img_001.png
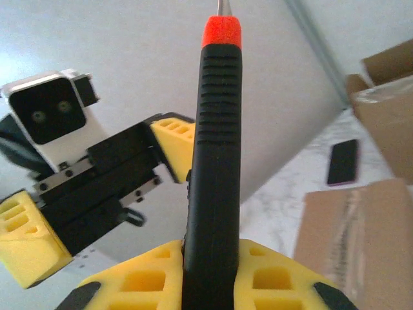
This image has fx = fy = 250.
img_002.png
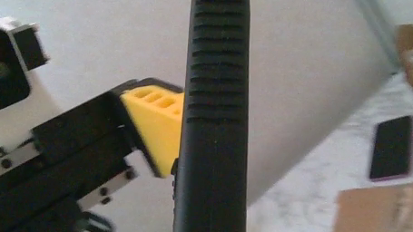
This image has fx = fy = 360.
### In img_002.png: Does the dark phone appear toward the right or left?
Right

